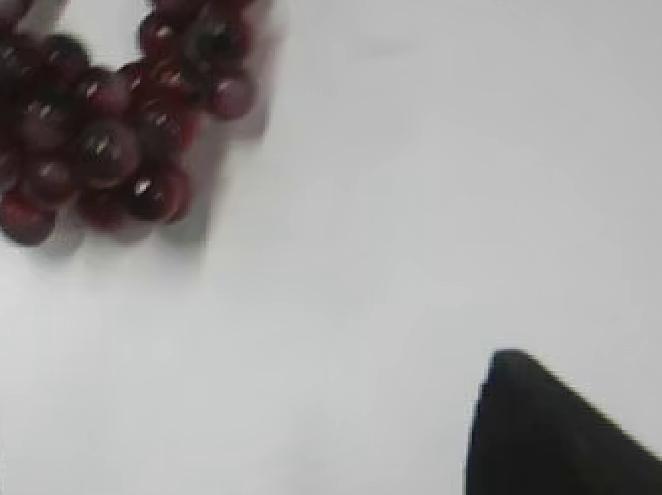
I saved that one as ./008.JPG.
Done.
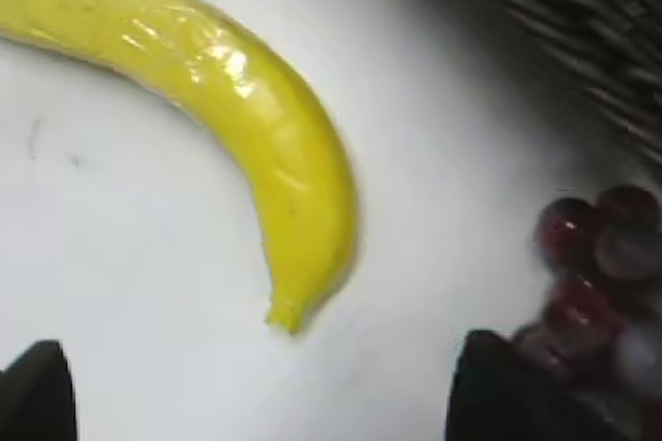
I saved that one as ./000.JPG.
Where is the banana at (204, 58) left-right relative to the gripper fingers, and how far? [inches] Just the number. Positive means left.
0.6

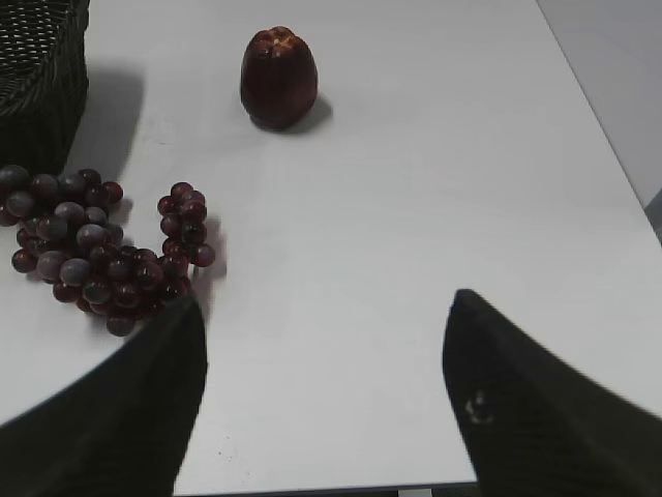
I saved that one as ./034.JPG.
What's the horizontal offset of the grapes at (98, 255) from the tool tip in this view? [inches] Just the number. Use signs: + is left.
5.6

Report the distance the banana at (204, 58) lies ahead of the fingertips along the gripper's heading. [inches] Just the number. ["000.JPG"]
5.6

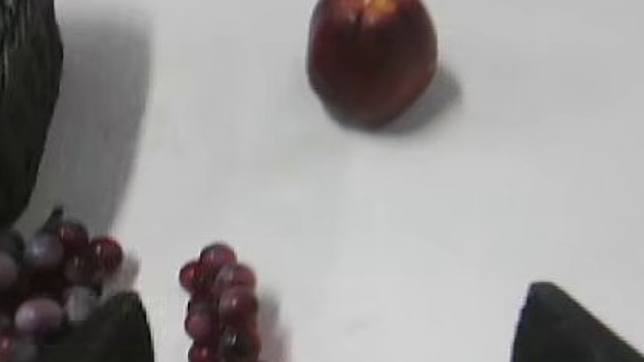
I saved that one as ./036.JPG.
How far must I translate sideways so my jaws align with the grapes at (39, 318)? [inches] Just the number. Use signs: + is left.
4.7

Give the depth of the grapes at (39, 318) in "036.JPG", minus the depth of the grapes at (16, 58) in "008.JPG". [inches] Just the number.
2.1

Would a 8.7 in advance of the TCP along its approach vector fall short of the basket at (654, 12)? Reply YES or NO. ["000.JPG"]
NO

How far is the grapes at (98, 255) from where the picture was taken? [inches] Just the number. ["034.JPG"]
12.8

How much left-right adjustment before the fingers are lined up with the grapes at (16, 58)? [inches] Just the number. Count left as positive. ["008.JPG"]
2.2

